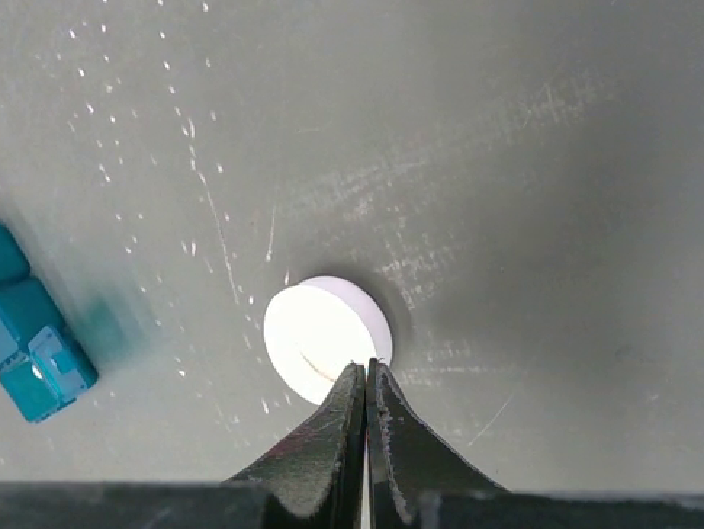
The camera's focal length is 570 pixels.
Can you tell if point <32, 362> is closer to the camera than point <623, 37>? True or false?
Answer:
False
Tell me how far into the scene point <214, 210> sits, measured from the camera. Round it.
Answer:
0.19 metres
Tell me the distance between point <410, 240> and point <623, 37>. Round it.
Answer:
0.07 metres
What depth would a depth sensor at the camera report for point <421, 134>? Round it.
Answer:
0.14 metres
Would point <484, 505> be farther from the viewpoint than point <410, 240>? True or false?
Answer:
False
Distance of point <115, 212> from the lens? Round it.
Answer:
0.22 metres
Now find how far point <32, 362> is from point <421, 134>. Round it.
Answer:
0.21 metres
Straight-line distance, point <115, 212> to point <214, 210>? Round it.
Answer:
0.05 metres
